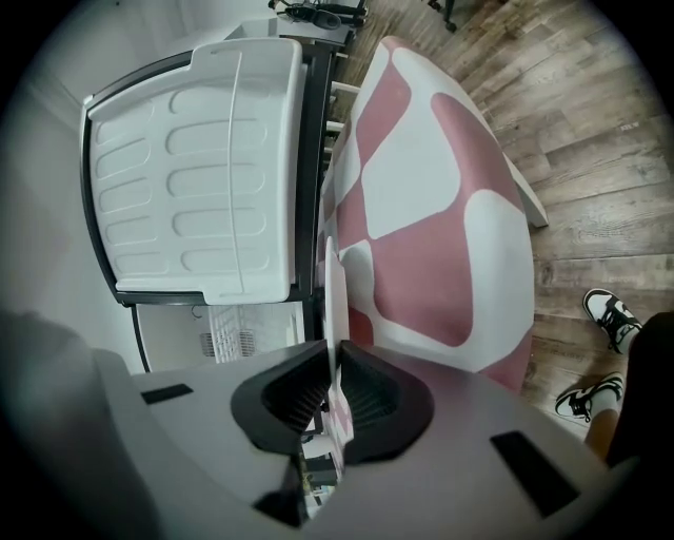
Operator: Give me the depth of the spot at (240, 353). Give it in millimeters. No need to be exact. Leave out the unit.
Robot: 465
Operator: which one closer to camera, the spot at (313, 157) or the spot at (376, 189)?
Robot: spot at (376, 189)
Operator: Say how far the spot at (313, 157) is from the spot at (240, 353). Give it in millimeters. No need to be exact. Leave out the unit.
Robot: 614
